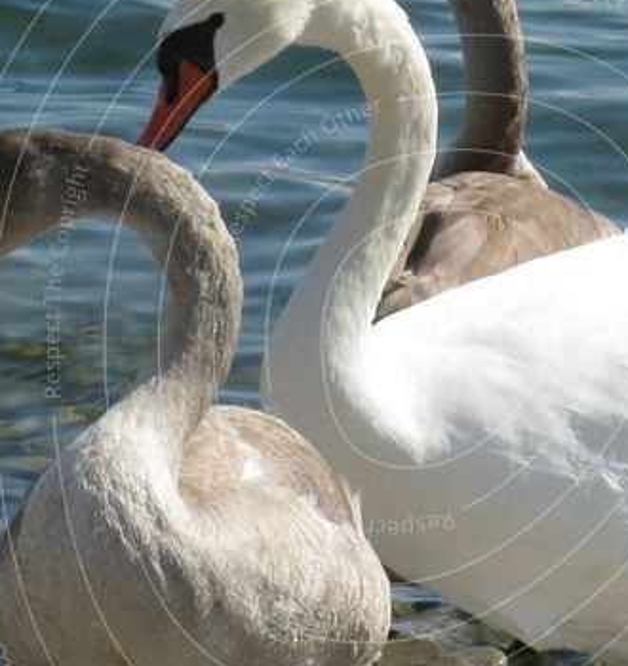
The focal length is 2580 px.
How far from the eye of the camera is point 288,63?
36.0 feet

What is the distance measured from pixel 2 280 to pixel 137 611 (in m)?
4.83

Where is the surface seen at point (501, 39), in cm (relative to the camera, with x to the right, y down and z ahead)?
(63, -99, 868)

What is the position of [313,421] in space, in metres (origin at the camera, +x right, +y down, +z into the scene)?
(0.00, 0.21, 6.07)

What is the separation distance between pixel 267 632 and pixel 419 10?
6.39 metres

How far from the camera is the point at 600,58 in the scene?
1075cm

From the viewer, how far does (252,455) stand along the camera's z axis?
527 centimetres

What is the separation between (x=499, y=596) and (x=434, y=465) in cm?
39

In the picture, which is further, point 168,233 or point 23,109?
point 23,109

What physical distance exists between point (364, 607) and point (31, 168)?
1091mm

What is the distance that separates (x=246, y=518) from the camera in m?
4.96

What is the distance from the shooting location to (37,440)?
8322 millimetres

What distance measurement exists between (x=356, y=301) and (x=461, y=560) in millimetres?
684

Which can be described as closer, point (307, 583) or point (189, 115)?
point (307, 583)

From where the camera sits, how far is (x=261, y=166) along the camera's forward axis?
9998 millimetres

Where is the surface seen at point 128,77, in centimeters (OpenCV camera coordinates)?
(-77, -107, 1081)

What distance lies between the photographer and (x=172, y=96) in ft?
21.1

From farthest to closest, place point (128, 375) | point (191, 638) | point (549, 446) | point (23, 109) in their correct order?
1. point (23, 109)
2. point (128, 375)
3. point (549, 446)
4. point (191, 638)

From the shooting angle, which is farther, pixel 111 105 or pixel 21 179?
pixel 111 105

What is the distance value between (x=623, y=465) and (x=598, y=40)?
5.15 meters

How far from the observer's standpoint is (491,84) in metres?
8.62

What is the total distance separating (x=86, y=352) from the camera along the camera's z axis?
8.93 meters

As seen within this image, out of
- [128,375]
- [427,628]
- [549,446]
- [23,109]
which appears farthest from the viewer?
[23,109]
